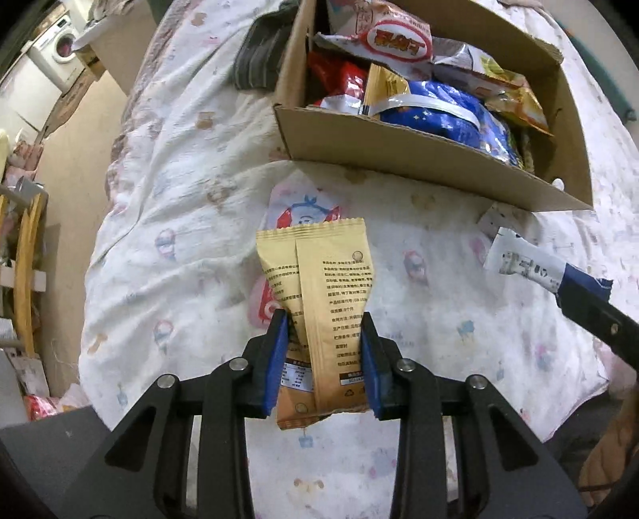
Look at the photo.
Q: Depth comparison between pixel 191,252 and pixel 450,135: which is farther?
A: pixel 191,252
Q: I want to know how far pixel 504,244 is from pixel 374,293.
A: 3.8 inches
Q: For the log: distance between pixel 485,365 and pixel 385,104?
A: 8.6 inches
Q: Is the gap between the camera and pixel 277,248 smaller than 3 inches?
A: nope
Q: Range to pixel 485,365?
A: 6.3 inches
Q: What's the camera's distance to pixel 385,104?
A: 5.4 inches
Q: Pick the nearer of pixel 504,244 and pixel 374,293.
A: pixel 504,244
Q: I want to know how far pixel 450,135 is from pixel 191,252.
A: 7.9 inches
